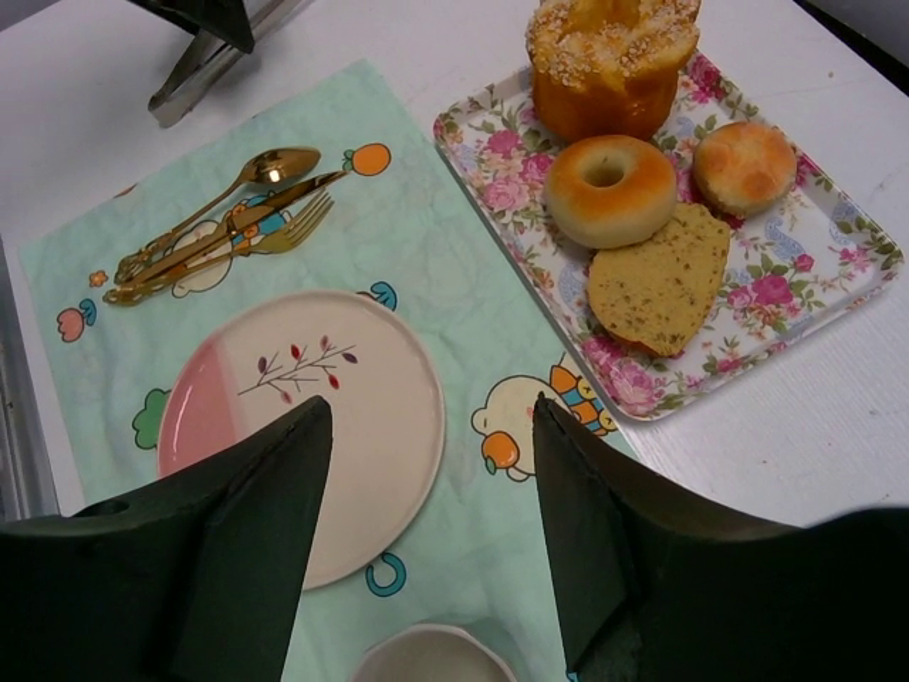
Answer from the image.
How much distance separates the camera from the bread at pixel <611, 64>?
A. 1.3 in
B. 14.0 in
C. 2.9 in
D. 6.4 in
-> B. 14.0 in
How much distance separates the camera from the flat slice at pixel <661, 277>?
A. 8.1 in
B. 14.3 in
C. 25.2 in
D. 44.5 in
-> B. 14.3 in
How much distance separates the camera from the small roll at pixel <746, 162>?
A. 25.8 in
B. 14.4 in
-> B. 14.4 in
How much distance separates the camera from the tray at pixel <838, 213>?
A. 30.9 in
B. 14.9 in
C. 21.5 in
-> B. 14.9 in
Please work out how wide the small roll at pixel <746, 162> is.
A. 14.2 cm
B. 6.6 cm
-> B. 6.6 cm
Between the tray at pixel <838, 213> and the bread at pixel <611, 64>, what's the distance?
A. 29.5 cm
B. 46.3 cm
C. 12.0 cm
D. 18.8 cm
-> D. 18.8 cm
